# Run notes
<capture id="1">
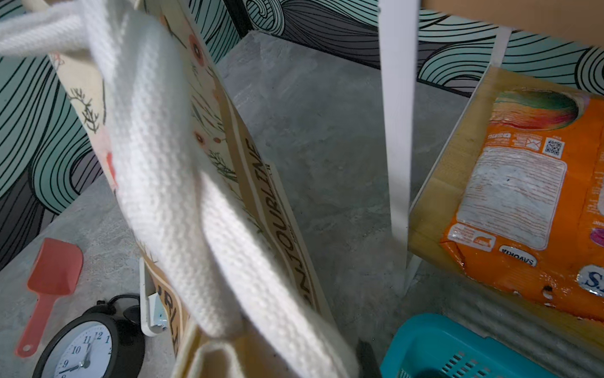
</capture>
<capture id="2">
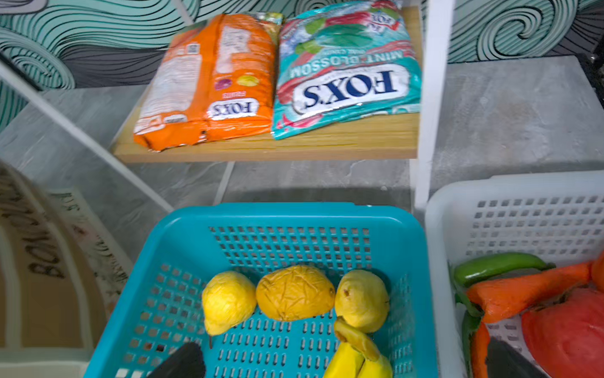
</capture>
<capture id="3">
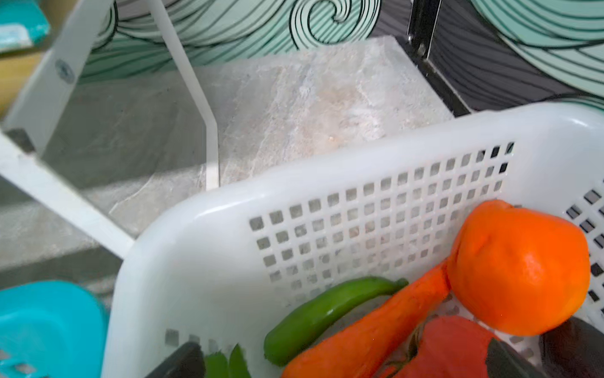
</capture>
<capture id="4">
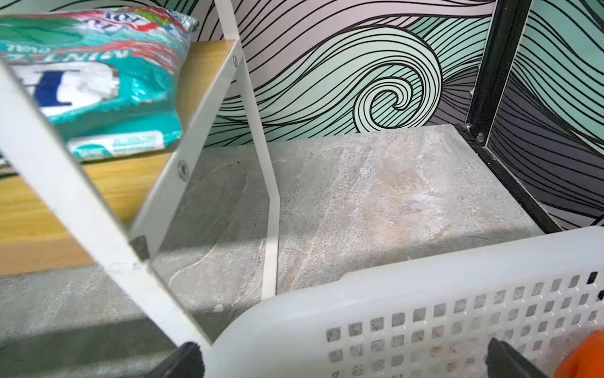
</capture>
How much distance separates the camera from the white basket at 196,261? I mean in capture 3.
5.3 inches
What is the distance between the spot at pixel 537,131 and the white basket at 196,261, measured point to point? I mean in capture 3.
7.4 inches
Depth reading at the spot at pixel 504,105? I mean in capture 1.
8.1 inches
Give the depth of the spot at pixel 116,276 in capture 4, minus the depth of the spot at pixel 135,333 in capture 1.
-12.2 inches
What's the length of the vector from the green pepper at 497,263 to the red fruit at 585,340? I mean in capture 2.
3.4 inches
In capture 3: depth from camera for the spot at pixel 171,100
14.8 inches
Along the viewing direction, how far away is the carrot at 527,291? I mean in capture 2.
9.3 inches
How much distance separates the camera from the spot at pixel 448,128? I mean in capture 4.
16.1 inches
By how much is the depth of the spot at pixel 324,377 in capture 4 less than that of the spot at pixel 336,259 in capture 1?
9.8 inches
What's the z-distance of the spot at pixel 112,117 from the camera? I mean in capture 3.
14.4 inches
